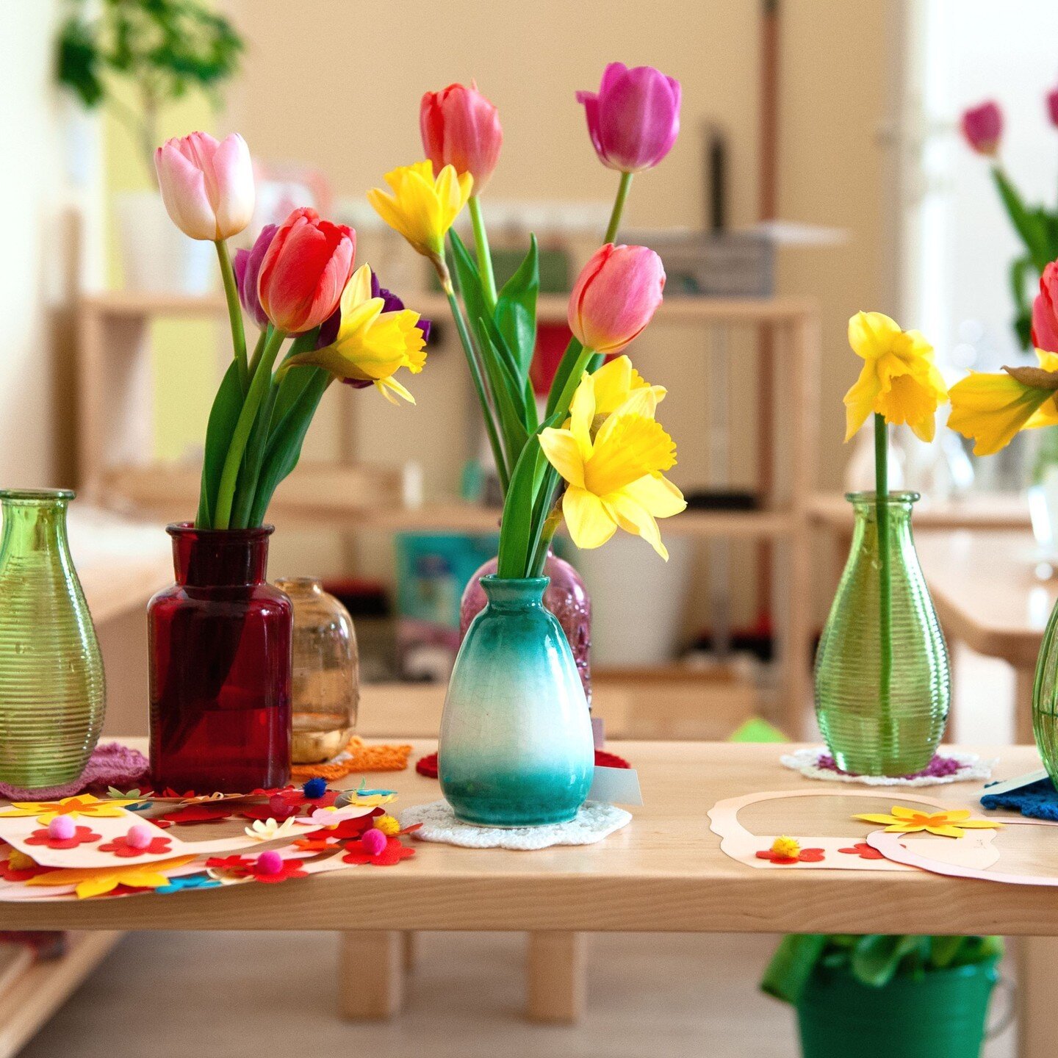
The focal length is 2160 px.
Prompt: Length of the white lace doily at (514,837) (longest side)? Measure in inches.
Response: Approx. 4.5 inches.

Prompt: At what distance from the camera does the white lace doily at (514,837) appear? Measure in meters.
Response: Approx. 1.062 meters.

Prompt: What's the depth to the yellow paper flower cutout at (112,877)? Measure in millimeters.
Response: Approx. 1006 millimeters.

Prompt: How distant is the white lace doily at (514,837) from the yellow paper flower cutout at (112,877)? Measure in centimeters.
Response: Approx. 19.5 centimeters.

